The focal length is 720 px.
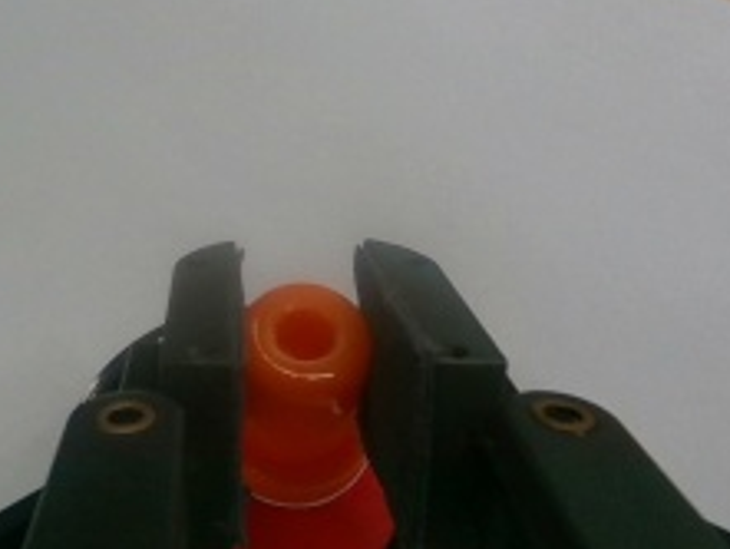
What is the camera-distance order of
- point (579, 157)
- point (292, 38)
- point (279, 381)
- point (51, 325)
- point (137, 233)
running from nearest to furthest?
point (279, 381), point (51, 325), point (137, 233), point (579, 157), point (292, 38)

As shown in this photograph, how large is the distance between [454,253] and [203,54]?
0.347ft

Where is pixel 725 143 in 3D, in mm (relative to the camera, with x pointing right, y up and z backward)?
(100, 37, -223)

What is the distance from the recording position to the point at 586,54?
0.806 feet

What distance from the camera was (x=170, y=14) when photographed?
9.26 inches

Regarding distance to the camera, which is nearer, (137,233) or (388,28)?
(137,233)

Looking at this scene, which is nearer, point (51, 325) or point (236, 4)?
point (51, 325)

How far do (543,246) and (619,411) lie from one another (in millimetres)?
46

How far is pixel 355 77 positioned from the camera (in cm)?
22.4

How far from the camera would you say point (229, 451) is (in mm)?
73

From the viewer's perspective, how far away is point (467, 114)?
0.718ft

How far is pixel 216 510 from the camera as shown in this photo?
0.073 metres

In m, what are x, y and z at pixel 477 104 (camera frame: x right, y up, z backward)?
(0.032, 0.051, -0.222)

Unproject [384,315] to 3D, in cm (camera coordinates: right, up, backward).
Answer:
(0.2, -0.5, -8.5)

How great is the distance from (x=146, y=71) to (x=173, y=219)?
0.212 ft

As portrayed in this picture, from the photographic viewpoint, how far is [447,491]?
7.6cm

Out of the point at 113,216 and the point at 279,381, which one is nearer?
the point at 279,381

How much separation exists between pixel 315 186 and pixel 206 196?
2.9 cm

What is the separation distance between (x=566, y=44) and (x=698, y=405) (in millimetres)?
132

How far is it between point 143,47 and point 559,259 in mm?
141

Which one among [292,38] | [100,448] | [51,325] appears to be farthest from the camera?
[292,38]

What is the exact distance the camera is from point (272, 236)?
0.178 metres

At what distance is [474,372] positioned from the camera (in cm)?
7.4
